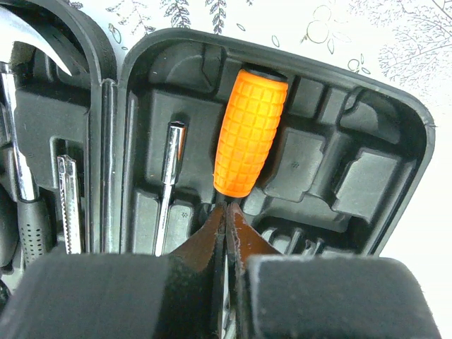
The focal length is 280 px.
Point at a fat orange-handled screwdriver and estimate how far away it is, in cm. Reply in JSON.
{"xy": [259, 91], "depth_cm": 11.8}
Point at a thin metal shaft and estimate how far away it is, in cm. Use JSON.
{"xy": [25, 181], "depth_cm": 16.2}
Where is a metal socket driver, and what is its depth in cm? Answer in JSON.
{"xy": [176, 133], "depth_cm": 13.8}
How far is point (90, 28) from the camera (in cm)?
11.5
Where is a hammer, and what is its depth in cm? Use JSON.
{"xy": [19, 42], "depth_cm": 12.3}
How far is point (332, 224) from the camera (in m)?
0.169
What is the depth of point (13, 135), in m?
0.148
